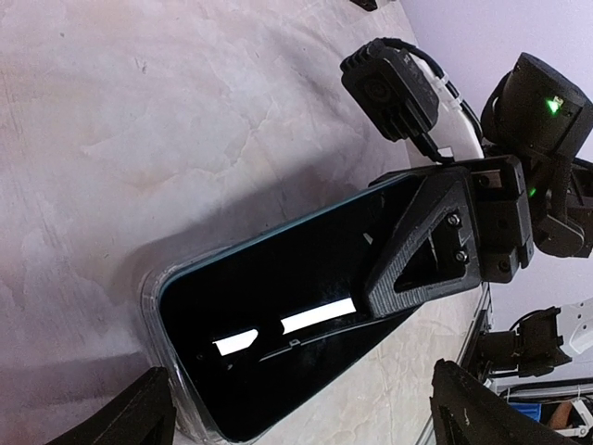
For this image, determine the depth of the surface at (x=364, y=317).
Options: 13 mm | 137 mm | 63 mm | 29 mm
137 mm
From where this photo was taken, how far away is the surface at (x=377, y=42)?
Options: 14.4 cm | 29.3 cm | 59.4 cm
14.4 cm
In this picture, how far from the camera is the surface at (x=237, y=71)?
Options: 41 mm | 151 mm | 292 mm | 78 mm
151 mm
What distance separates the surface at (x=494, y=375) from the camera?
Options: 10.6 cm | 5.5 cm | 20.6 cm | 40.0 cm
40.0 cm
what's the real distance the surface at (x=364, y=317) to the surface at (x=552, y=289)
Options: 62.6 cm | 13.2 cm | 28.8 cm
62.6 cm
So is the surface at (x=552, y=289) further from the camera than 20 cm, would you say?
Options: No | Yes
Yes
